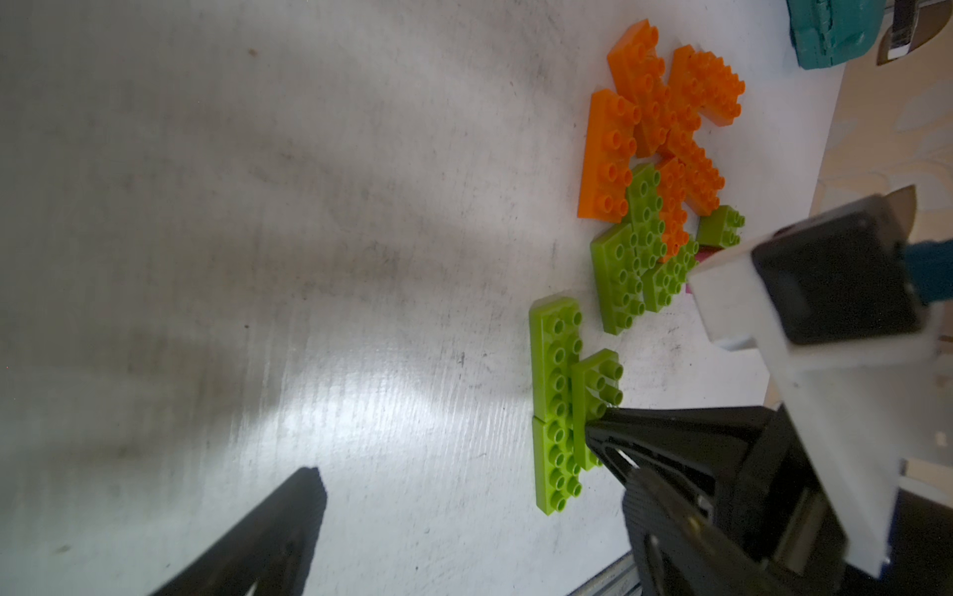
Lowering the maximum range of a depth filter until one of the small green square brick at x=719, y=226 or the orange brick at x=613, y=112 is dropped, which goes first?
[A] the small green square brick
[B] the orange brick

A

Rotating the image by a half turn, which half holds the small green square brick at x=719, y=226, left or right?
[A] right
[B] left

B

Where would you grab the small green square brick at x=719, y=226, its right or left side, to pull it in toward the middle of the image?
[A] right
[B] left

B

